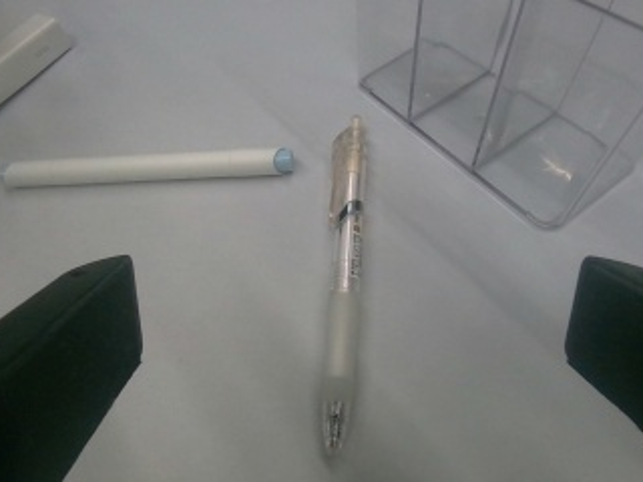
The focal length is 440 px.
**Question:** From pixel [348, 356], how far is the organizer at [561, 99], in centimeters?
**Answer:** 11 centimetres

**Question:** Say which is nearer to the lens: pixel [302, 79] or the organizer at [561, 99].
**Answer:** the organizer at [561, 99]

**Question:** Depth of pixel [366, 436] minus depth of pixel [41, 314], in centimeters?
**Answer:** 8 centimetres

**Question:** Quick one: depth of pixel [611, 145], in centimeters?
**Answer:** 14 centimetres

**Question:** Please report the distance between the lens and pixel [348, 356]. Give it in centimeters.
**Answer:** 15 centimetres

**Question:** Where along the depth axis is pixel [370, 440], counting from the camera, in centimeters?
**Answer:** 14 centimetres

